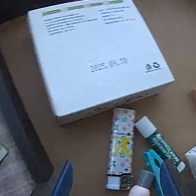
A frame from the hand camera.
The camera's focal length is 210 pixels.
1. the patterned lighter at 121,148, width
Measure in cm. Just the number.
2.1
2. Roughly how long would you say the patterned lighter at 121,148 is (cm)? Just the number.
7.5
